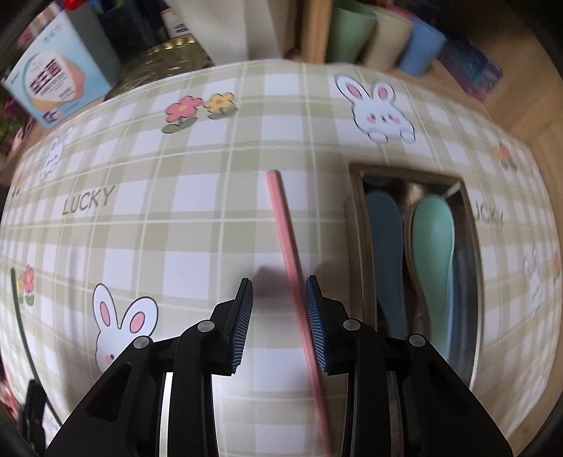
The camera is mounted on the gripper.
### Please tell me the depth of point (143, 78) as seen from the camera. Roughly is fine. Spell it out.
two hundred forty-nine millimetres

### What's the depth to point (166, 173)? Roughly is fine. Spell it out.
one hundred fifty-eight millimetres

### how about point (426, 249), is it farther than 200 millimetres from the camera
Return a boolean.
false

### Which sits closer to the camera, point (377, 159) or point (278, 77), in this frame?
point (377, 159)

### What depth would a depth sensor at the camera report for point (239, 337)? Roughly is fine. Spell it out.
eighty millimetres

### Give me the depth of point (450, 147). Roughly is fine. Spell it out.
one hundred sixty-eight millimetres

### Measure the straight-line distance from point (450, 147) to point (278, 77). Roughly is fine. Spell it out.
two hundred two millimetres

